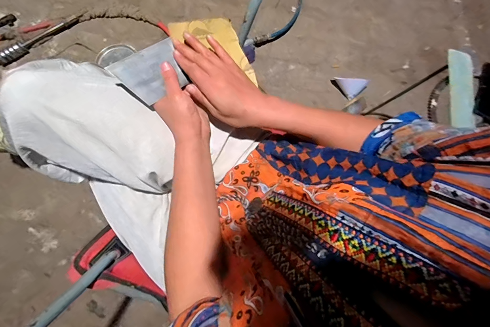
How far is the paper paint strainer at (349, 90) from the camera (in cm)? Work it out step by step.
Edges: (330, 80), (368, 82)
True span ≈ 14.9 cm
Apparent span = sqrt((368 - 330)^2 + (82 - 80)^2) = 38 px
Focal length ≈ 270 px
Distance = focal length * true span / apparent span = 270 * 14.9 / 38 = 105.9 cm
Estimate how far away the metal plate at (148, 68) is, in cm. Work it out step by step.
Edges: (107, 71), (170, 39)
True span ≈ 10.5 cm
Apparent span = sqrt((170 - 107)^2 + (71 - 39)^2) = 71 px
Distance = focal length * true span / apparent span = 270 * 10.5 / 71 = 39.9 cm
